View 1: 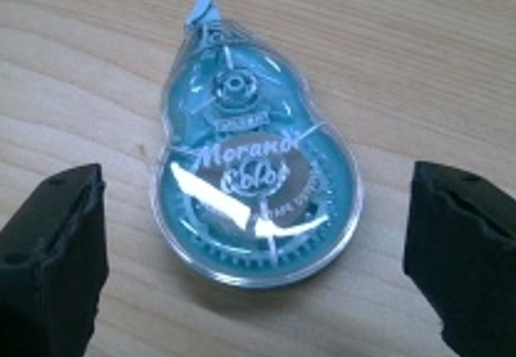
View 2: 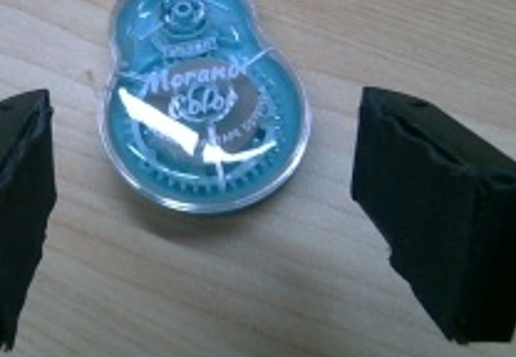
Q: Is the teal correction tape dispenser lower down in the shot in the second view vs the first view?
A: no
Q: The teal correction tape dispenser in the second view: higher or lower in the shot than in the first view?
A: higher
